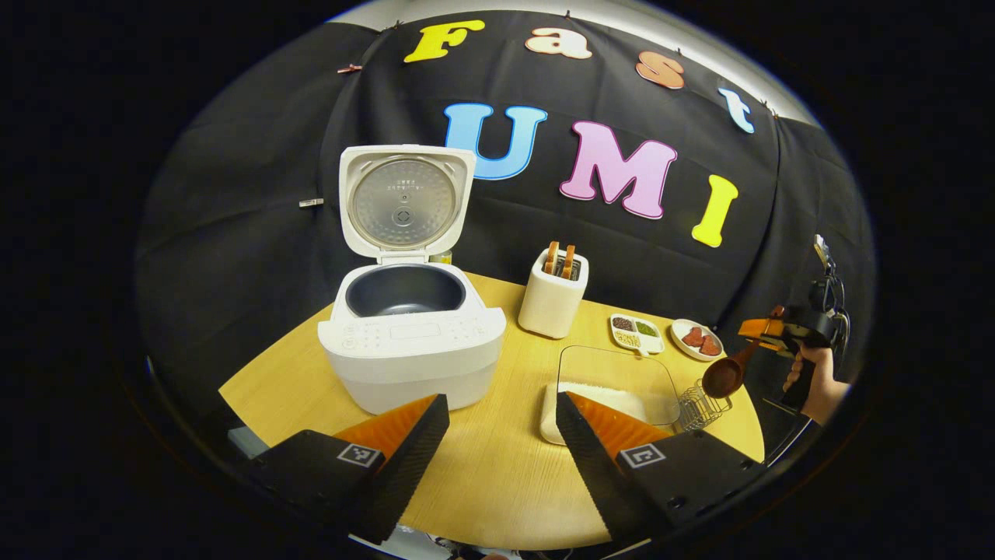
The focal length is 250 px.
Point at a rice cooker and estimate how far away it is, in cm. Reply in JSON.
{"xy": [408, 342], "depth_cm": 23.6}
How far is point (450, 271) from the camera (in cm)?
46.4
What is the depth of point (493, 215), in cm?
76.7
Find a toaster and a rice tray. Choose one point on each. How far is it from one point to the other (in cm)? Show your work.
Toaster: at (552, 294), depth ≈ 50.8 cm
Rice tray: at (614, 373), depth ≈ 46.9 cm
Gap in the image plane ≈ 24.3 cm
Depth gap = 50.8 - 46.9 = 3.9 cm
Total distance = sqrt(gap in the image plane^2 + depth gap^2) = sqrt(24.3^2 + 3.9^2) = 24.6 cm
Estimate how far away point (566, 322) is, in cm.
54.3
